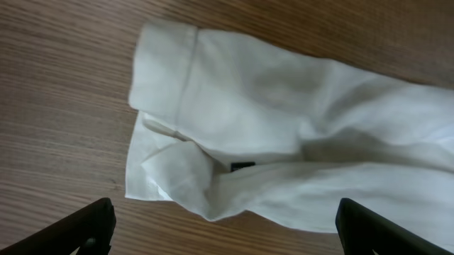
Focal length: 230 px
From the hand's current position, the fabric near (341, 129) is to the right.
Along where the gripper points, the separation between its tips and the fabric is 0.082 metres.
